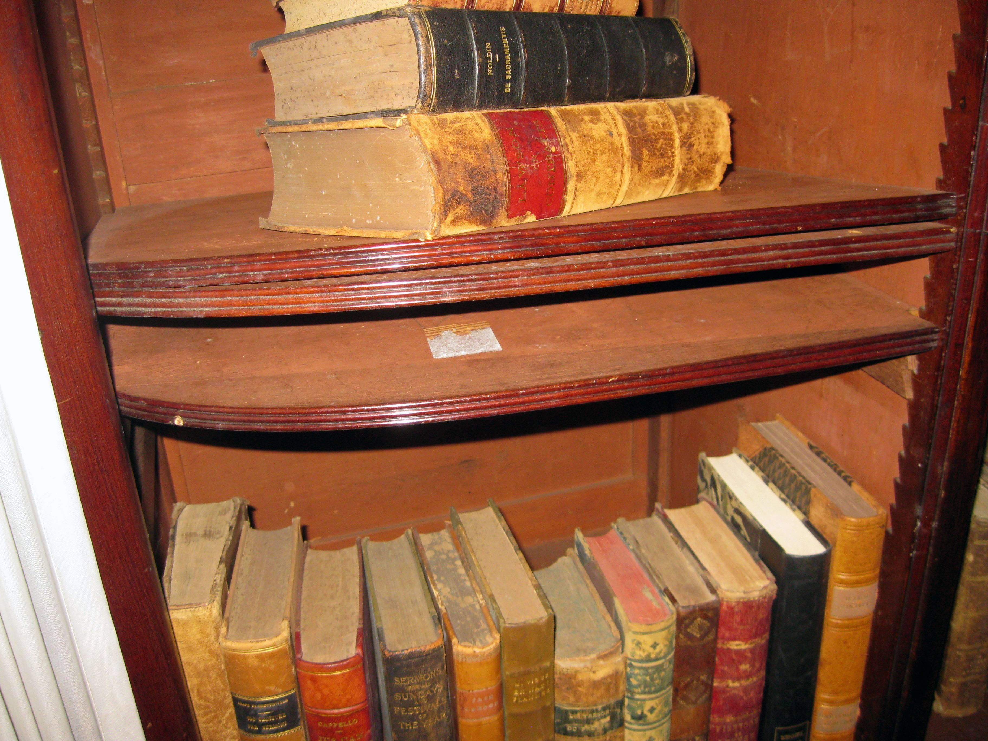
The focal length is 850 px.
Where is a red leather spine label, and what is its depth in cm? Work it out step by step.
Position in the image: (532, 162)
Endpoints: (519, 111), (544, 217)
Span in pixels = √((544 − 519)² + (217 − 111)²) = 109 px
True span ≈ 7.6 cm
Distance from the camera = focal length × true span / span in pixels = 850 × 7.6 / 109 = 59.3 cm
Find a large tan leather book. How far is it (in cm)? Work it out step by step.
Position in the image: (490, 166)
Endpoints: (277, 186), (727, 142)
Span in pixels = √((727 − 277)² + (186 − 142)²) = 452 px
True span ≈ 31.8 cm
Distance from the camera = focal length × true span / span in pixels = 850 × 31.8 / 452 = 59.8 cm
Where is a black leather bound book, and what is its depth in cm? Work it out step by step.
Position in the image: (472, 61)
Endpoints: (271, 69), (690, 53)
Span in pixels = √((690 − 271)² + (69 − 53)²) = 419 px
True span ≈ 29.5 cm
Distance from the camera = focal length × true span / span in pixels = 850 × 29.5 / 419 = 59.8 cm
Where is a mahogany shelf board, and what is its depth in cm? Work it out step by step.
Position in the image: (620, 227)
Endpoints: (93, 257), (952, 204)
Span in pixels = √((952 − 93)² + (257 − 204)²) = 861 px
True span ≈ 59.2 cm
Distance from the camera = focal length × true span / span in pixels = 850 × 59.2 / 861 = 58.4 cm
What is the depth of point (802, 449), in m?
0.821
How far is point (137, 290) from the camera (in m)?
0.537
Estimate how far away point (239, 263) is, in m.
0.529
